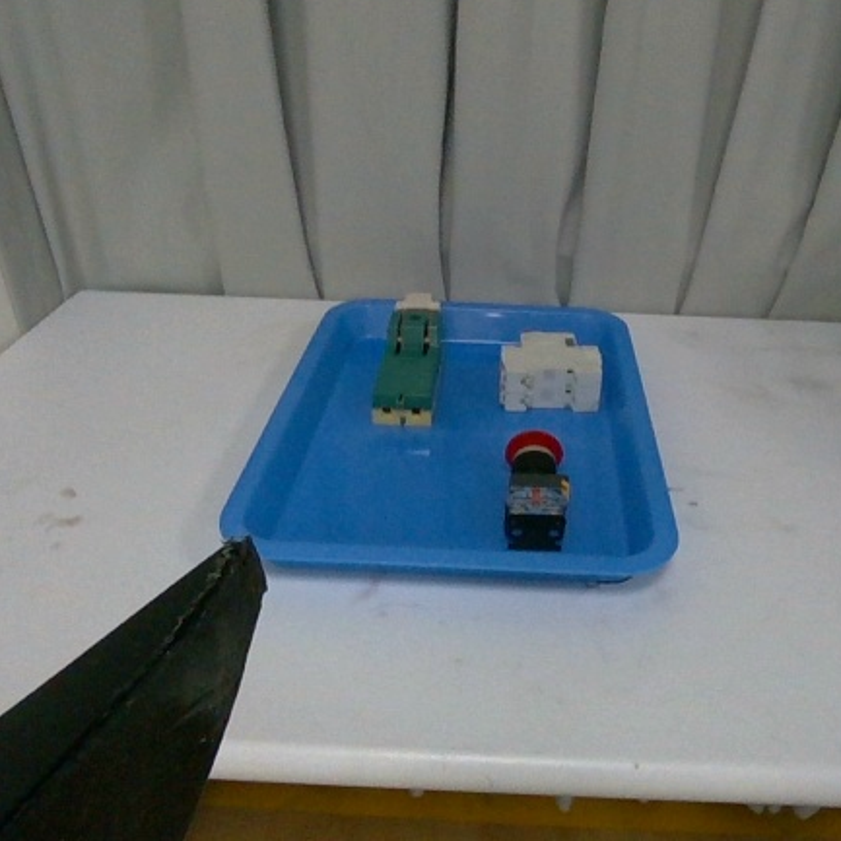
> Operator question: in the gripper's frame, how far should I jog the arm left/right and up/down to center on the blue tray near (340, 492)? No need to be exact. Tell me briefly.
Move the gripper 11 centimeters left and 25 centimeters down.
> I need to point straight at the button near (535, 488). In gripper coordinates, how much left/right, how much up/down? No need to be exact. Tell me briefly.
Go 2 centimeters right and 22 centimeters down.
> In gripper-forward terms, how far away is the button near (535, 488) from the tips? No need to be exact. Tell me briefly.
Close to 30 centimeters.
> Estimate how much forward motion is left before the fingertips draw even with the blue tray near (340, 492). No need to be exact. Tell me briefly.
Close to 33 centimeters.
